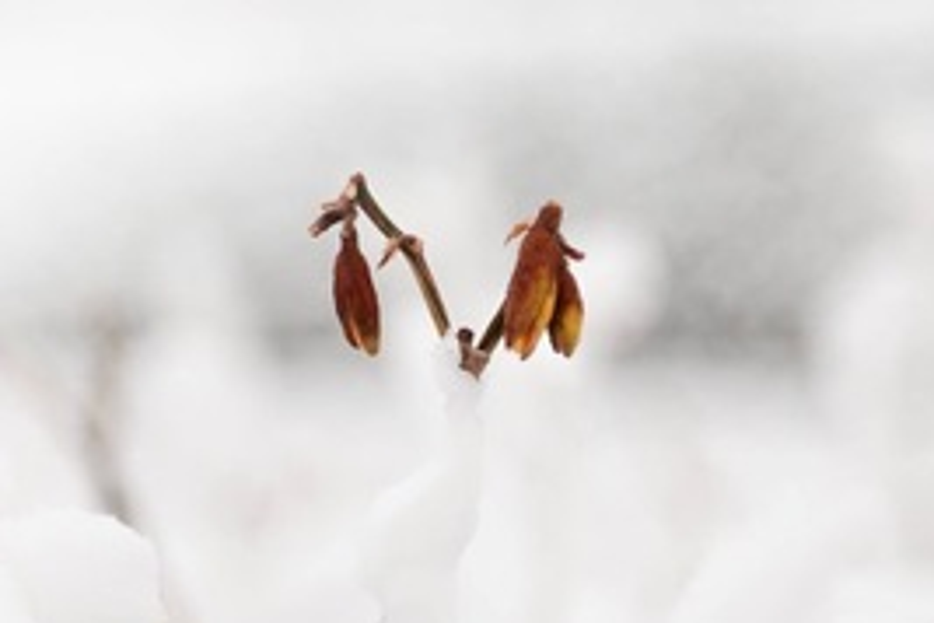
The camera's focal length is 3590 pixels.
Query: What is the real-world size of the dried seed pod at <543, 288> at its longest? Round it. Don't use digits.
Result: two centimetres
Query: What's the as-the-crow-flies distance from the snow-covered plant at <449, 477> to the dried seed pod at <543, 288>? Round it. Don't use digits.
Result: three centimetres
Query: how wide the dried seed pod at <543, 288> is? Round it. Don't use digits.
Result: one centimetre
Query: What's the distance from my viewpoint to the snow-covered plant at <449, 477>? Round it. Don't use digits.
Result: forty-eight centimetres
